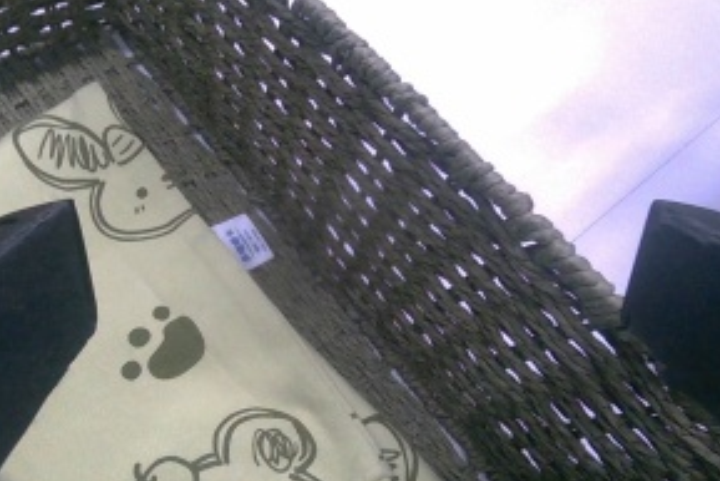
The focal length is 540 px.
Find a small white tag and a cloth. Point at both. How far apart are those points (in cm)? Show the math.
Small white tag: pixel (257, 250), depth ≈ 24.0 cm
Cloth: pixel (203, 454), depth ≈ 16.7 cm
Offset in the image plane ≈ 6.6 cm
Depth offset = 24.0 - 16.7 = 7.3 cm
Total distance = √(offset in the image plane² + depth offset²) = √(6.6² + 7.3²) = 9.8 cm
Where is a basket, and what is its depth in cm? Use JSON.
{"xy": [429, 282], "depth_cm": 17.4}
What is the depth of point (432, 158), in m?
0.15
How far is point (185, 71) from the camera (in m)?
0.25
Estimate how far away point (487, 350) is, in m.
0.17
